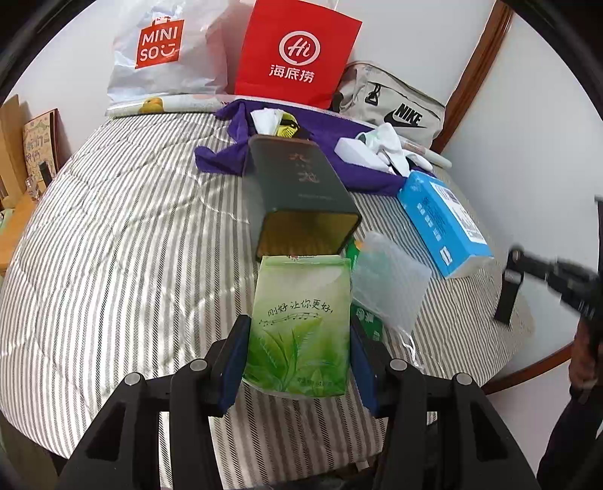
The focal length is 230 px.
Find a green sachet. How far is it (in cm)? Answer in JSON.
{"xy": [298, 352], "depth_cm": 9.9}
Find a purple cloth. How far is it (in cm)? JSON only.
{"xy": [325, 128], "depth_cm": 40.0}
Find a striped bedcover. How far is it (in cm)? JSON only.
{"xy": [132, 267], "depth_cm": 15.6}
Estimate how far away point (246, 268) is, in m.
0.19
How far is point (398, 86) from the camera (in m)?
0.42
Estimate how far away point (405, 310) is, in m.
0.21
